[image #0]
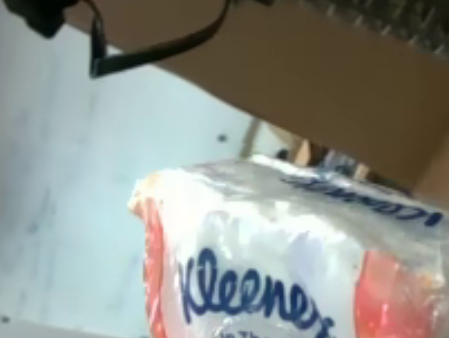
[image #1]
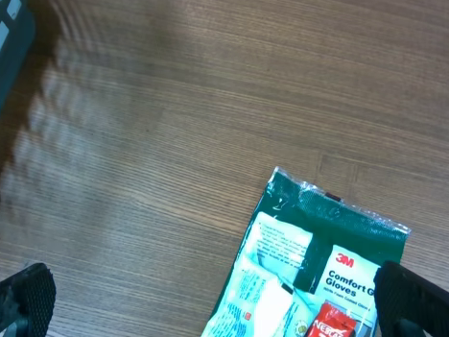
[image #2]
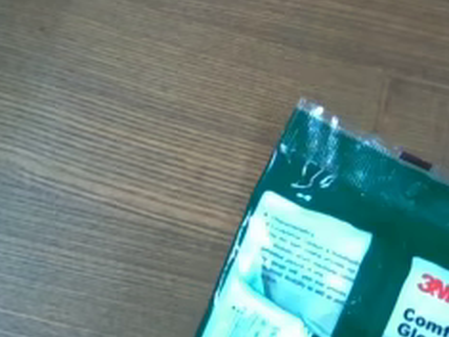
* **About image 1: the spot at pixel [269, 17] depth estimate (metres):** 0.3
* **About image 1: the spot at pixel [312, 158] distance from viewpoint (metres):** 0.3
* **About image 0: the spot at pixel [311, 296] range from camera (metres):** 0.1
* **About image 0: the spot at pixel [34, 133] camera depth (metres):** 3.1
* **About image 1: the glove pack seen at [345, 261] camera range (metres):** 0.3
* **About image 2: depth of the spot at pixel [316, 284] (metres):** 0.3
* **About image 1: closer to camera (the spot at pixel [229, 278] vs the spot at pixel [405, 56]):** spot at pixel [229, 278]
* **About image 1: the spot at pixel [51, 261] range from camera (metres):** 0.3
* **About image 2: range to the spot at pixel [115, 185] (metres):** 0.3
